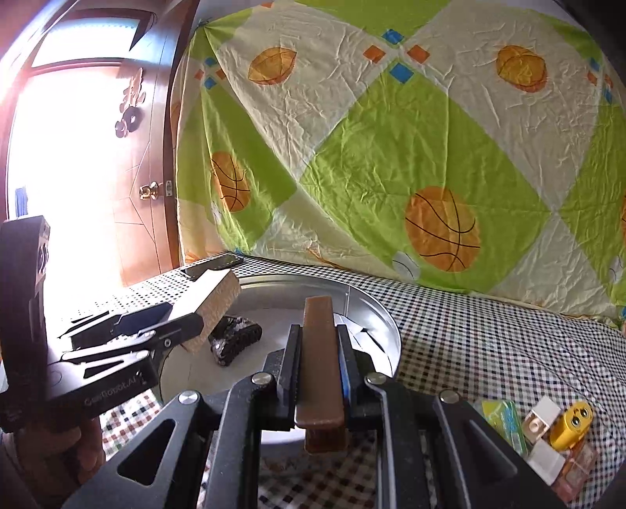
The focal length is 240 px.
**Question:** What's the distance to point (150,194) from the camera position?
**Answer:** 26.2 inches

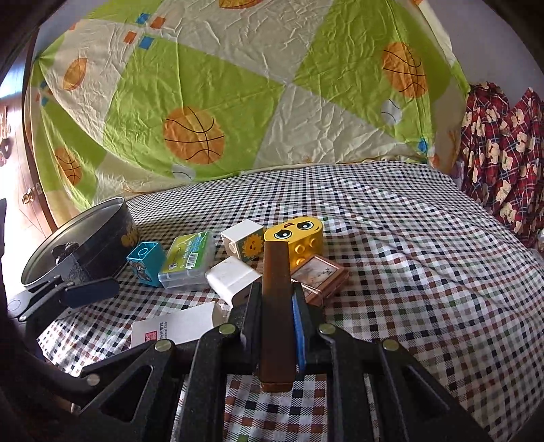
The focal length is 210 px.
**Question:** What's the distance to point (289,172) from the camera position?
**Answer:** 19.2 inches

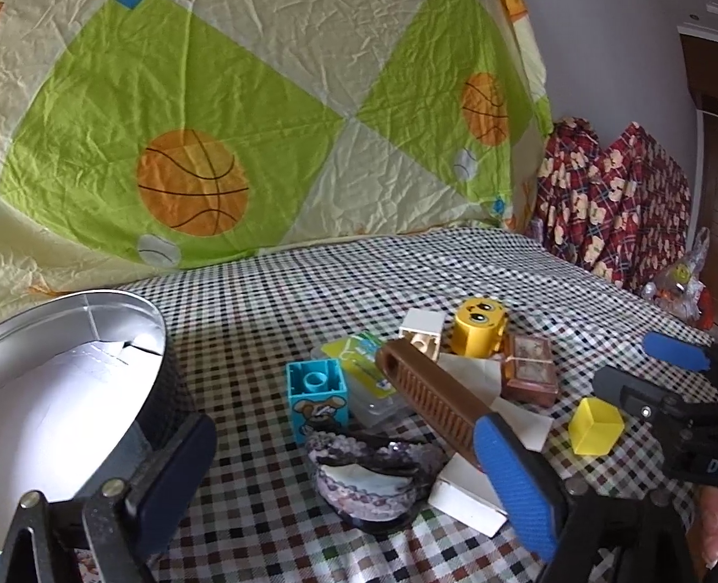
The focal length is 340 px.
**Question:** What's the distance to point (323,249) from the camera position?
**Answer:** 21.1 inches

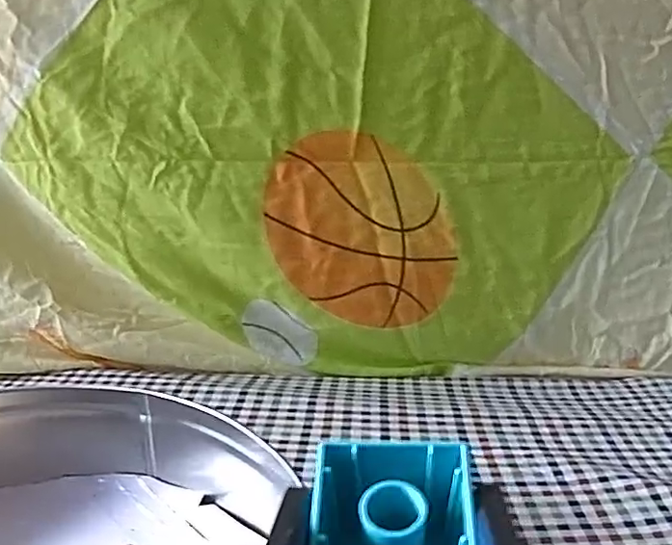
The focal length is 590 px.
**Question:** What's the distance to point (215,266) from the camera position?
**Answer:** 18.6 inches

